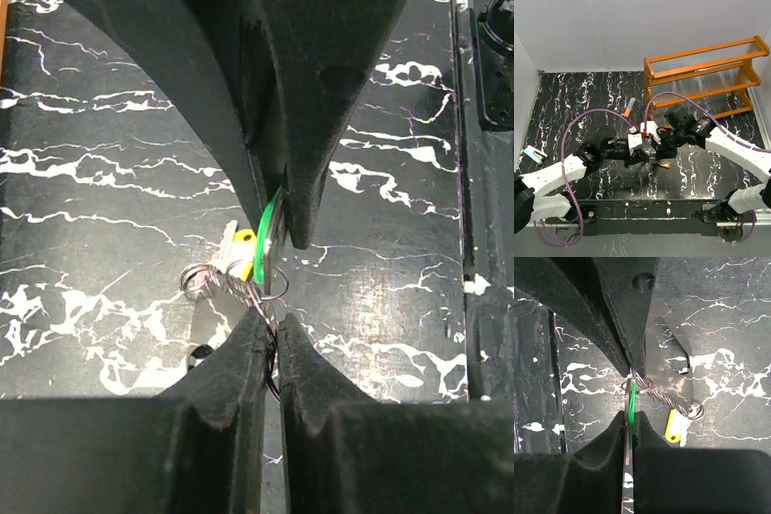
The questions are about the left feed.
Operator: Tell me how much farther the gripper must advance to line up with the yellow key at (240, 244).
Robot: 12.0 centimetres
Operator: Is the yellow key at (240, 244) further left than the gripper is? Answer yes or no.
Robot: yes
